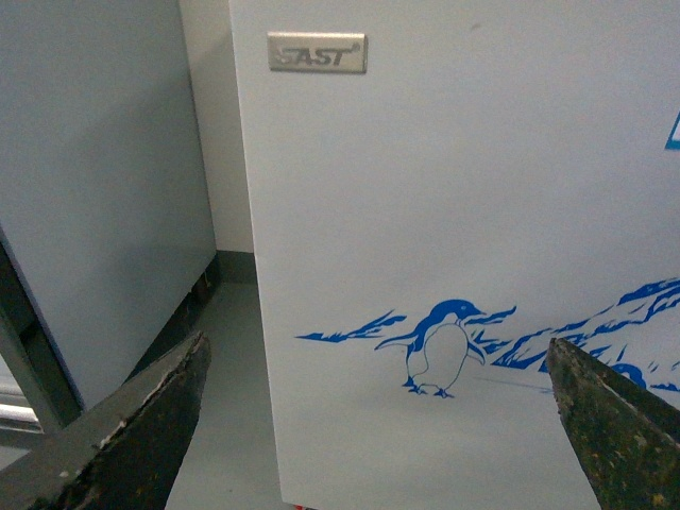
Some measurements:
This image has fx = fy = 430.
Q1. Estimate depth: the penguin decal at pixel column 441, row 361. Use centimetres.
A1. 42.1

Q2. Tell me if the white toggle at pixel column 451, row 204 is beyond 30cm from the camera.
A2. No white toggle in this image

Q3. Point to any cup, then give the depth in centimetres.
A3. Not in frame

